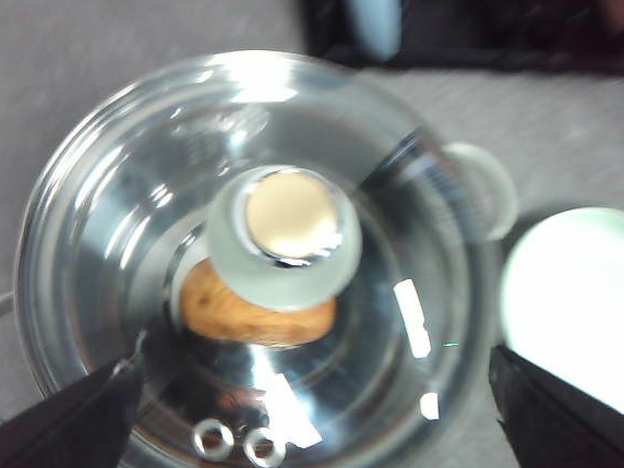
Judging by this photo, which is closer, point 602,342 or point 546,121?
point 602,342

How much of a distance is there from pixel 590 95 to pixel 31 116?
528mm

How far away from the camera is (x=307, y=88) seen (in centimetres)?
29.7

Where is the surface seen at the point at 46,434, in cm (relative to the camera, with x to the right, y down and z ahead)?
(-3.9, 3.0, 7.4)

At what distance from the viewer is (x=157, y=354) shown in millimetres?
321

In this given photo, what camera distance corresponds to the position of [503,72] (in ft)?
1.644

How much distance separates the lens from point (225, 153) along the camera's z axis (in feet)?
1.061

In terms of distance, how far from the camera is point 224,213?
0.223 meters

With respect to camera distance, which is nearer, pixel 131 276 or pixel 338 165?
pixel 131 276

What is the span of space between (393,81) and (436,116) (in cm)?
5.4

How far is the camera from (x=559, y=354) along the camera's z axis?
409 mm

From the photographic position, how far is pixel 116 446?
9.6 cm

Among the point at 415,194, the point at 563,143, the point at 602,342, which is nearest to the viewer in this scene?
the point at 415,194

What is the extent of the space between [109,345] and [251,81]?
0.168 metres

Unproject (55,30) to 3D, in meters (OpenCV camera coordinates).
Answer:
(-0.222, -0.177, 0.440)

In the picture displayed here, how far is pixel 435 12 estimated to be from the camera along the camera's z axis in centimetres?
50.9

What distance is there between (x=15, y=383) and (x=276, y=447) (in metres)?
0.231

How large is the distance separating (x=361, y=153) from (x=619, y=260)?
0.949 ft

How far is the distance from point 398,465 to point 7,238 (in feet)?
1.054

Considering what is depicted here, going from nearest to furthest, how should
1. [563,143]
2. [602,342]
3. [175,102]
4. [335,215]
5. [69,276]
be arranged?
[335,215] < [69,276] < [175,102] < [602,342] < [563,143]

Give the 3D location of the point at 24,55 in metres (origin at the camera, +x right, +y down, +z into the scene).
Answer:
(-0.242, -0.151, 0.428)

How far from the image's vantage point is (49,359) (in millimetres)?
228

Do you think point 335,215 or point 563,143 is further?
point 563,143
